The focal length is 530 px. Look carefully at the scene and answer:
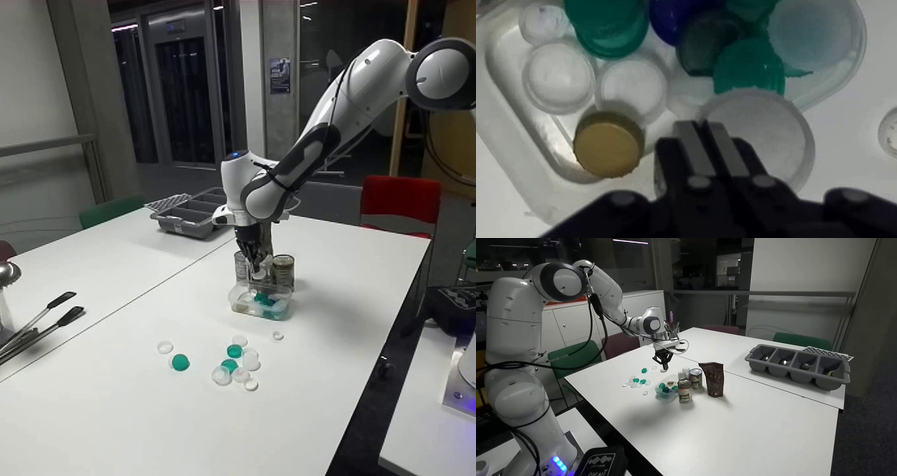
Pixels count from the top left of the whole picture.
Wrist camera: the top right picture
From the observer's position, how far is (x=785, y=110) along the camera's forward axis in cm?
19.7

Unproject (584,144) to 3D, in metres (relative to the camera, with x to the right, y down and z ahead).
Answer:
(-0.056, 0.014, 0.289)

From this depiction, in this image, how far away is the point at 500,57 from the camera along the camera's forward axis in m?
0.286

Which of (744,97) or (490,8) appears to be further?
(490,8)

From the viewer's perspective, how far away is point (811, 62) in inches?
10.54

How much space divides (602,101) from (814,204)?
7.33 inches

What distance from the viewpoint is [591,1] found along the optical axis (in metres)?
0.268

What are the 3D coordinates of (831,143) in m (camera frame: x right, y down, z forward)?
(0.081, 0.014, 0.322)

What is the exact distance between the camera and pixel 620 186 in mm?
313

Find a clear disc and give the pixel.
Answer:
(770, 130)

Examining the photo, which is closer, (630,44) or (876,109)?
(630,44)

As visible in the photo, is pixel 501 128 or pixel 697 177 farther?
pixel 501 128

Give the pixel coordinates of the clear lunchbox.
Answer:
(476,80)

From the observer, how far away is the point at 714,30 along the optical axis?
0.898 ft

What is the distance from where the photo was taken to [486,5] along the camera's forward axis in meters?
0.233

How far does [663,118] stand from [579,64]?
5.6 centimetres

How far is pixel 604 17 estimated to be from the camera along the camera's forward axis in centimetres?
26.8

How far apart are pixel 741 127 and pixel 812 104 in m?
0.131
